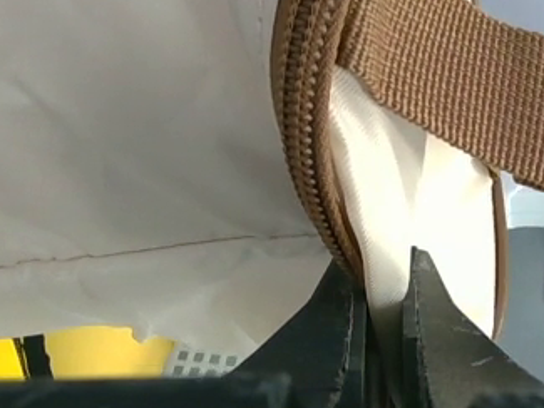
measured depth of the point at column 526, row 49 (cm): 11.4
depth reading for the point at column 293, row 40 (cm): 9.6
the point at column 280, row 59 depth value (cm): 9.9
